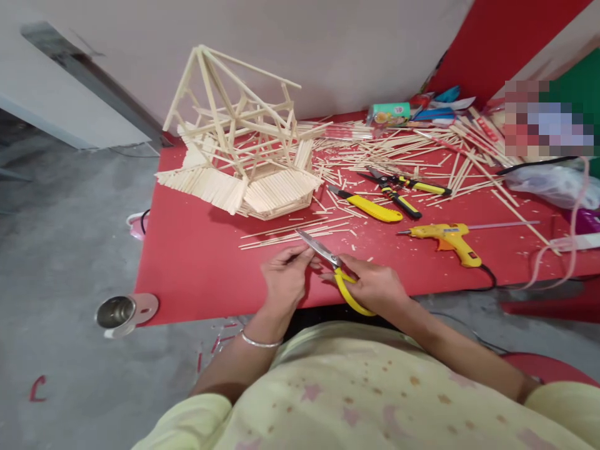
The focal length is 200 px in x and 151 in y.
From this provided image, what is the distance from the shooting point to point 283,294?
0.276 metres

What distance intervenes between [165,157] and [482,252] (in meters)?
0.819

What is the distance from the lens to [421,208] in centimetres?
41.7

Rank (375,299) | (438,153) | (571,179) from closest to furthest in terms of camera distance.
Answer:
(375,299)
(571,179)
(438,153)

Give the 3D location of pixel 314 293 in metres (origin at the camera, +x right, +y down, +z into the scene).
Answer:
(0.027, 0.167, 0.362)

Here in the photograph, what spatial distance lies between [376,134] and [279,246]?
1.438ft

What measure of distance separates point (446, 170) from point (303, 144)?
353 millimetres

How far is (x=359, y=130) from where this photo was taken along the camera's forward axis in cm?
49.3

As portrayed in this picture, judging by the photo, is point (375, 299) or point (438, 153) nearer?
point (375, 299)

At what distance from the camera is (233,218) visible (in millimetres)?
457

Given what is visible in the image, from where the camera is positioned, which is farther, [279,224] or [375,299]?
[279,224]

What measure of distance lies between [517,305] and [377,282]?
116.1cm

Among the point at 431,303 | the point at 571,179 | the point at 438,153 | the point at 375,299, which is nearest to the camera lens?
the point at 375,299

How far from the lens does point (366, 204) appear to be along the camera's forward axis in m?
0.413

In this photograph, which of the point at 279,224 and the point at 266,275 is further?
the point at 279,224

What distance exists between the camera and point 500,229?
1.258 feet

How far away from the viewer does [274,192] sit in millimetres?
296

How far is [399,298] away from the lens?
27.4cm

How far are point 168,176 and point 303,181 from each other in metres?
0.204

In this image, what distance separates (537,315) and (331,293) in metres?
1.198

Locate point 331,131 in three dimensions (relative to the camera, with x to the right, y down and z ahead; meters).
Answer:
(0.081, -0.312, 0.496)

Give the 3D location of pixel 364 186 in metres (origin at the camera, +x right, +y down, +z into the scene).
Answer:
(0.149, -0.117, 0.451)

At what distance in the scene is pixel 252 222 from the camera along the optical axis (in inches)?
17.51
